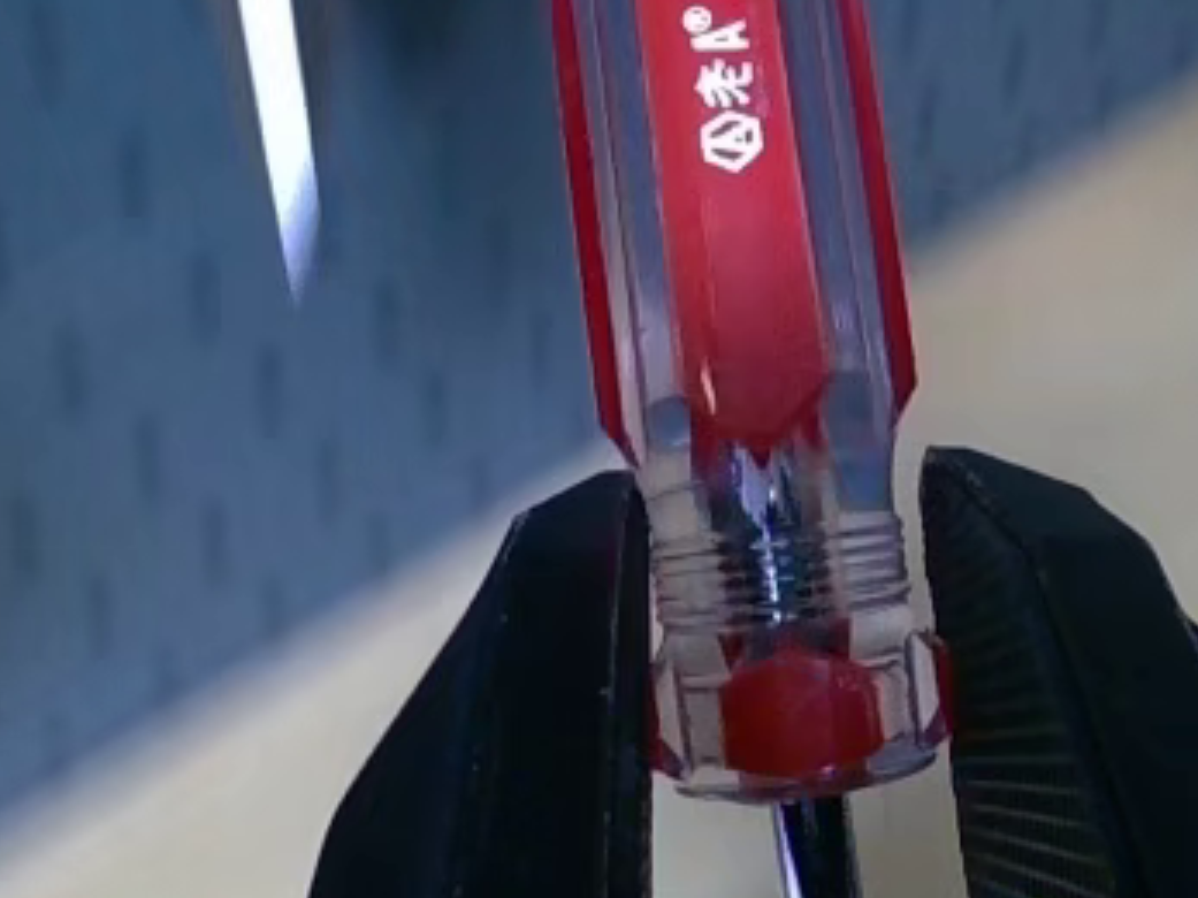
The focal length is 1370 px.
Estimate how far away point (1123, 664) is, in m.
0.072
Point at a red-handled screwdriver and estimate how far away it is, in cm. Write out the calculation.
Position in the image: (719, 212)
Edges: (602, 413), (914, 370)
Size in pixels = sqrt((914 - 602)^2 + (413 - 370)^2) = 315 px
True size ≈ 2.3 cm
Distance from the camera = focal length * true size / size in pixels = 1370 * 2.3 / 315 = 10.0 cm
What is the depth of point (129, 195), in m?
0.191
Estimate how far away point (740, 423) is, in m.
0.094
